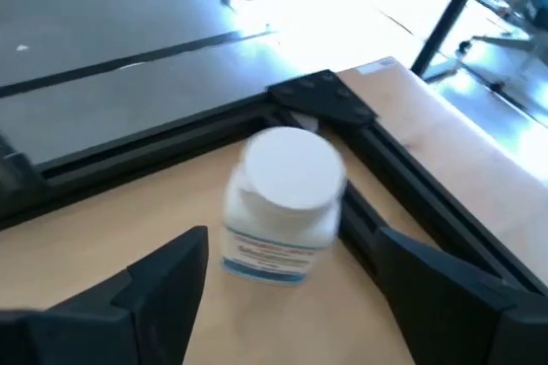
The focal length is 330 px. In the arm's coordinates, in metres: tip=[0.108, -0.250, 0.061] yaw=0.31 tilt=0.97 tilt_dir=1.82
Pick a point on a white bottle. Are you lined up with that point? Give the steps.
White bottle: pixel (281, 203)
Spot straight below the gripper: (274, 304)
Offset right in the image ≈ -0.006 m (as if seen from straight overhead; perspective puts the point's pixel right of the landing spot)
Offset up in the image ≈ 0.012 m
Image right, in the arm's axes = (cos(yaw), sin(yaw)) = (cos(0.31), sin(0.31)) = (0.952, 0.305)
Image up, in the arm's axes = (-sin(yaw), cos(yaw)) = (-0.305, 0.952)
Move = offset right × image right + offset up × image up = -0.006 × (0.952, 0.305) + 0.012 × (-0.305, 0.952) = (-0.009, 0.010) m
Target = tip + move = (0.108, -0.250) + (-0.009, 0.010) = (0.099, -0.240) m
Distance to move = √((-0.009)² + 0.010²) = 0.013 m
Lined up (within 0.02 m)? 0.013 < 0.02, so yes
